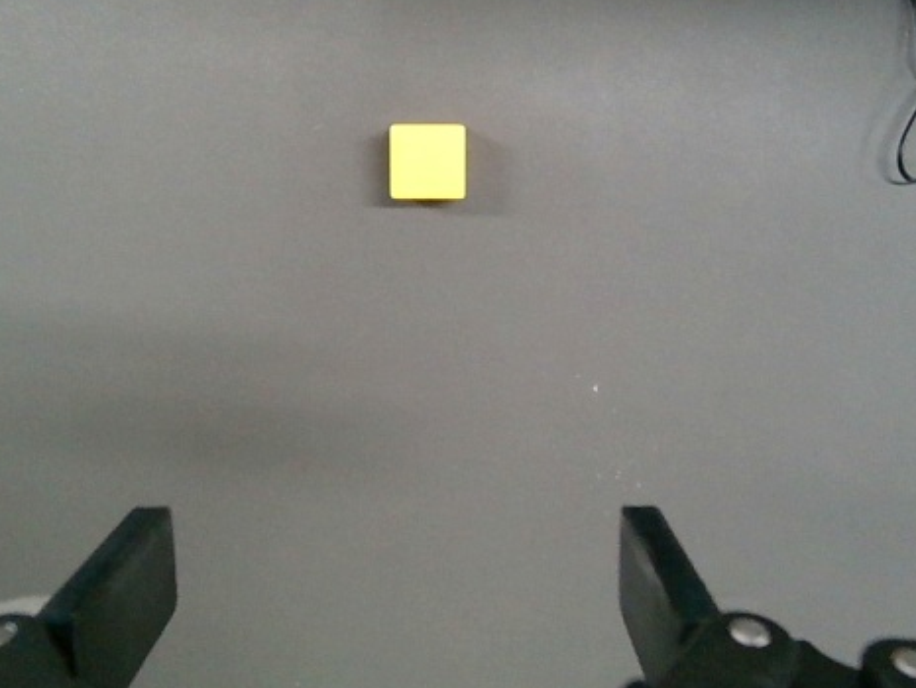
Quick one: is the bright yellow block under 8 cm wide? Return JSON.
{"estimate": true}
